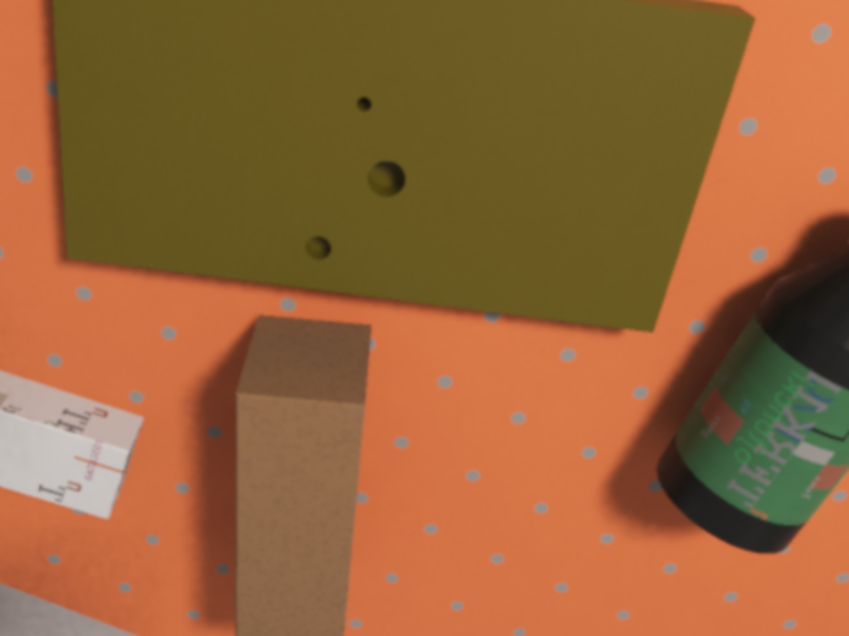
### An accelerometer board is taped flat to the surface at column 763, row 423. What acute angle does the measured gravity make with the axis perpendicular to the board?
42°

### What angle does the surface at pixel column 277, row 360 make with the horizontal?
90°

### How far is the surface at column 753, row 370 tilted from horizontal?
71°

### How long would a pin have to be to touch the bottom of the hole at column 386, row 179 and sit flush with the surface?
0.9 centimeters

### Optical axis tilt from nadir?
29°

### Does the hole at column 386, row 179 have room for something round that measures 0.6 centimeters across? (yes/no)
yes

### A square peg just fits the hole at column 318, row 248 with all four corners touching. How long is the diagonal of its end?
0.9 centimeters

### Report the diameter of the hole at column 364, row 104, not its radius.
0.5 centimeters

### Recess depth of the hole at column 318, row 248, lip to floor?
0.7 centimeters

